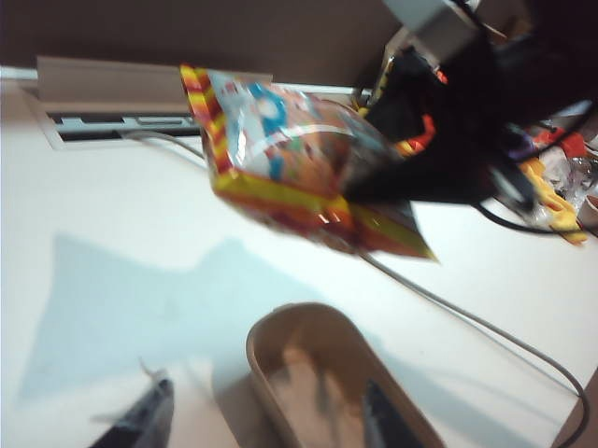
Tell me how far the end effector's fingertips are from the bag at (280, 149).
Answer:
The bag at (280, 149) lies roughly 5.7 in from the fingertips.
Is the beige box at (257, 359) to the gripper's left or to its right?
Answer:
Relative to the end effector, the beige box at (257, 359) falls on the left.
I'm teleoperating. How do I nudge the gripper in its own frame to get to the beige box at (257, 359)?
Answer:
In the end effector's own frame, reaching the beige box at (257, 359) takes a move of 1.3 in left, 7.3 in down and 7.3 in forward.
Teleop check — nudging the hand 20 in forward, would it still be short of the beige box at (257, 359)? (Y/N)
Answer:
N
